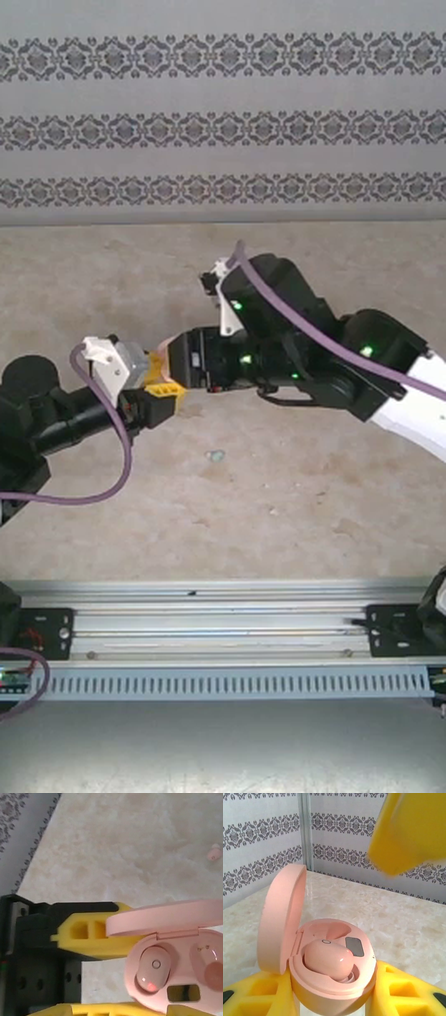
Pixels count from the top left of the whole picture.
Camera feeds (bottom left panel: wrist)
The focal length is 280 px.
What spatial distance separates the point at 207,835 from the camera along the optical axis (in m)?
0.44

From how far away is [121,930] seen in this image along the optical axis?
11.3 cm

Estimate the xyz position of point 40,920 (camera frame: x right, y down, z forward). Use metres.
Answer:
(-0.039, 0.009, 0.153)

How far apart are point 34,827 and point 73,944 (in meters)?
0.64

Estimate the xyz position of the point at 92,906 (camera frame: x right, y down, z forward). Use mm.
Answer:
(-11, 1, 153)

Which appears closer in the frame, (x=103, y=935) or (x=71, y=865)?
(x=103, y=935)

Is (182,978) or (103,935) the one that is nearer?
(182,978)

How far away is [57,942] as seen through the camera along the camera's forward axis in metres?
0.15

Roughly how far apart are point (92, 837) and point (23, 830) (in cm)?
22.1

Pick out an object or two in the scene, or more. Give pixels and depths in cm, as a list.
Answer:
- loose pink earbud (214, 852): 42.0 cm
- case (191, 991): 12.7 cm

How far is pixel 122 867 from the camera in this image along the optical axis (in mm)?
510

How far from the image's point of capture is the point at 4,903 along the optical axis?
0.17 m

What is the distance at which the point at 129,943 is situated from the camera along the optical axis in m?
0.15

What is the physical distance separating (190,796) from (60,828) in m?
0.30

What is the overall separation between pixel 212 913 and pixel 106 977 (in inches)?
15.18

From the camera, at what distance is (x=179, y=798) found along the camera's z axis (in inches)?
19.21

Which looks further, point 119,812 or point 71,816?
point 71,816

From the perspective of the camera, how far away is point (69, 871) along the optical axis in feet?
1.91
